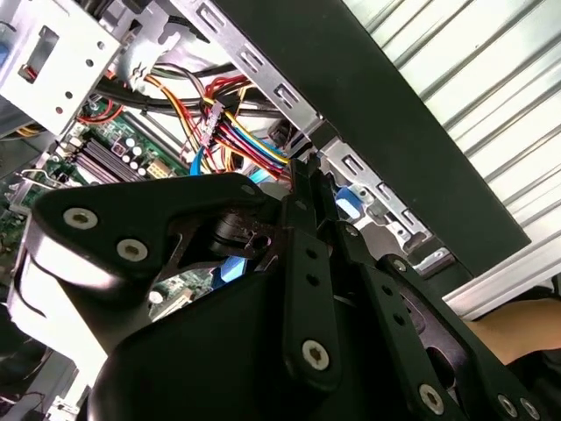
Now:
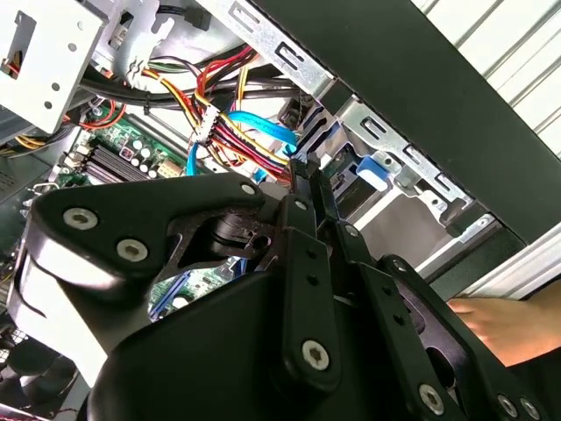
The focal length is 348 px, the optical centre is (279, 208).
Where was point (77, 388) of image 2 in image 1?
[45, 373]
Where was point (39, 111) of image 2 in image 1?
[49, 114]
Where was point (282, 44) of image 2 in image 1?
[281, 85]
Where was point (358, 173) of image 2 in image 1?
[336, 201]
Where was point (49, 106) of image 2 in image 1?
[60, 111]
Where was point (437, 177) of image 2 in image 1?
[404, 212]
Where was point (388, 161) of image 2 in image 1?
[363, 193]
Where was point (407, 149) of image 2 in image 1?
[379, 186]
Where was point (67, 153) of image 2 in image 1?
[59, 142]
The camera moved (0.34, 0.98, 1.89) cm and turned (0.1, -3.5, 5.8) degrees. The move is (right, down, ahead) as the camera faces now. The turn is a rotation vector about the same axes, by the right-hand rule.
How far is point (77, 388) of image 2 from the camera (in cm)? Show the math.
In image 1: (45, 373)
Lens distortion: small
Corrected for the turn = (45, 373) rotated by (-0.1, 3.5, -5.8) degrees = (91, 389)
Shift in x = 91 − 77 = 14 px
Pixels from centre = 91 − 279 = -188 px
Depth = (focal length × move right − pixels from centre × move ahead) ÷ shift = (348 × 0.34 − (-188) × 1.89) ÷ 14 = (118.32 − (-355.32)) ÷ 14 = 473.64 ÷ 14 = 33.8 cm
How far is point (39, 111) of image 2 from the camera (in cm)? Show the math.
In image 1: (49, 114)
Lens distortion: small
Corrected for the turn = (49, 114) rotated by (-0.1, 3.5, -5.8) degrees = (71, 140)
Shift in x = 71 − 39 = 32 px
Pixels from centre = 71 − 279 = -208 px
Depth = (focal length × move right − pixels from centre × move ahead) ÷ shift = (348 × 0.34 − (-208) × 1.89) ÷ 32 = (118.32 − (-393.12)) ÷ 32 = 511.44 ÷ 32 = 16.0 cm
